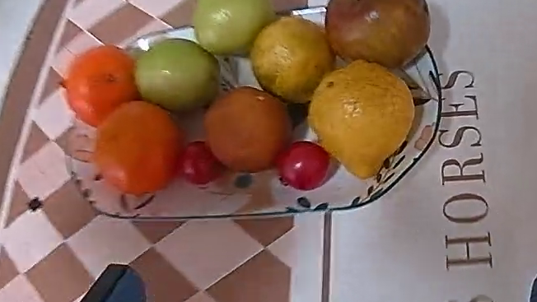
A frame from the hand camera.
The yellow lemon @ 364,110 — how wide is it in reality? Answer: 5.8 cm
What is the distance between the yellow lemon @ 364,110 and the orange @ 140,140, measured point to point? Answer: 14.5 cm
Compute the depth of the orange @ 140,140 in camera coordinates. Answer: 31.0 cm
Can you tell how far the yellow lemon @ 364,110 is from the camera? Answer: 28.2 cm
